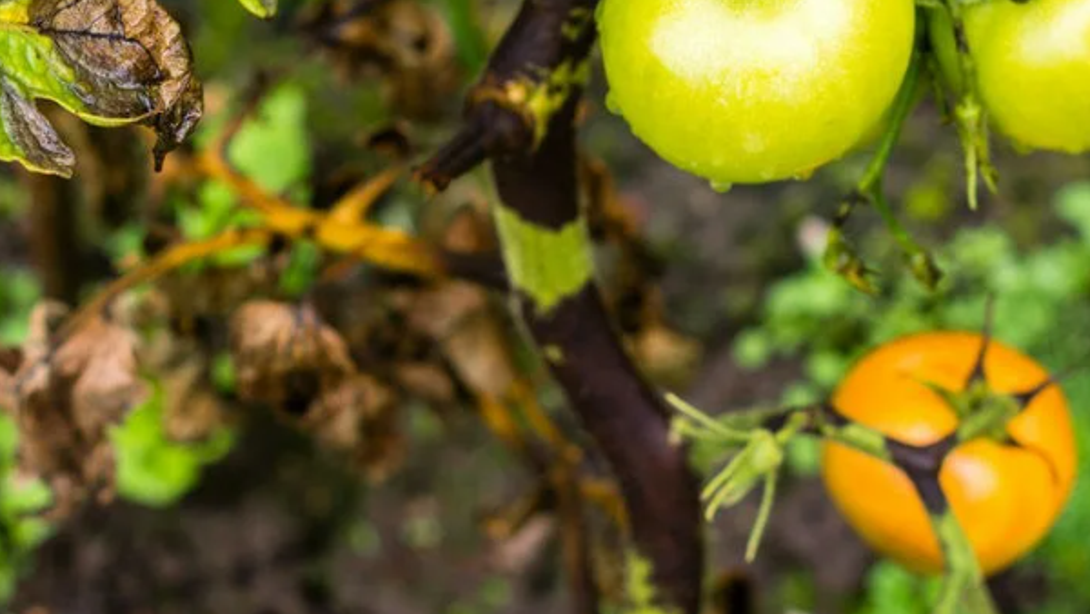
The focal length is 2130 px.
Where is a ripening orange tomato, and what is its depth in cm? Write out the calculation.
Location: (971, 471)
Edge pixels: (831, 400), (1067, 498)
Apparent size = sqrt((1067 - 831)^2 + (498 - 400)^2) = 256 px
True size ≈ 6.4 cm
Distance = focal length * true size / apparent size = 2130 * 6.4 / 256 = 53.2 cm
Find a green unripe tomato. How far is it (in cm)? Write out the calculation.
Location: (754, 40)
Edge pixels: (602, 51), (914, 29)
Apparent size = sqrt((914 - 602)^2 + (51 - 29)^2) = 313 px
True size ≈ 5.4 cm
Distance = focal length * true size / apparent size = 2130 * 5.4 / 313 = 36.7 cm
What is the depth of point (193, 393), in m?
0.65
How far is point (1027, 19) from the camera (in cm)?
38.8
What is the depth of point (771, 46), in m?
0.36
